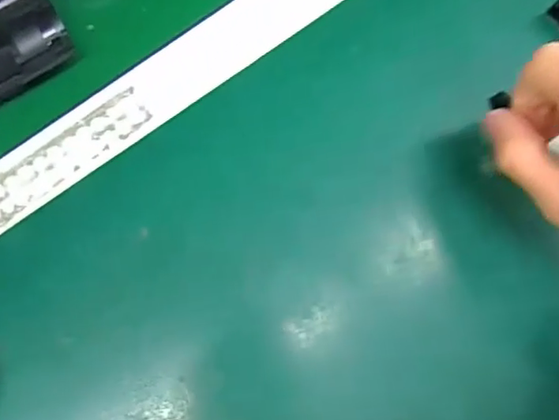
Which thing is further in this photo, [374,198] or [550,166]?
[374,198]

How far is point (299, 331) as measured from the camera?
36.6 cm

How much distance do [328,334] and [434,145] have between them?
0.13m

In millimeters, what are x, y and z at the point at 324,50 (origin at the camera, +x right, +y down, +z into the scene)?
(25, -99, 380)

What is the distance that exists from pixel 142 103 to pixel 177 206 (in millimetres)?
69

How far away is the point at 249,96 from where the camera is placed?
1.205ft

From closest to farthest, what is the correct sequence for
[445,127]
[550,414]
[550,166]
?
1. [550,166]
2. [550,414]
3. [445,127]

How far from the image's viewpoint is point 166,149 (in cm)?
35.3

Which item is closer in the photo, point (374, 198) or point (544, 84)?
point (544, 84)

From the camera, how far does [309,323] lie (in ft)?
1.20

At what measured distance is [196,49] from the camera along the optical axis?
1.212 ft

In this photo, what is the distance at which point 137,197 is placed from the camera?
34.7 cm

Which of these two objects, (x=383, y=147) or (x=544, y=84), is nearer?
(x=544, y=84)

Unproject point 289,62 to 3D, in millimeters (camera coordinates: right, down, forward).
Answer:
(3, -92, 375)

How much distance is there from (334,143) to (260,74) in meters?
0.06

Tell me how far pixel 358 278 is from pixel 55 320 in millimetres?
189

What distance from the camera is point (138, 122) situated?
353mm

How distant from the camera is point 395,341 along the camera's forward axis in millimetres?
361

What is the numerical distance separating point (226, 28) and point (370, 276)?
0.18 meters

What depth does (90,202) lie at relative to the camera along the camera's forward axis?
34.1cm

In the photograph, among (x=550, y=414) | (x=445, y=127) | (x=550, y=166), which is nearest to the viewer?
(x=550, y=166)

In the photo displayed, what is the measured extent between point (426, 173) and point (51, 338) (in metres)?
0.25

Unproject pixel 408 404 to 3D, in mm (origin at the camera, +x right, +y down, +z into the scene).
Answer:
(74, 116, 352)
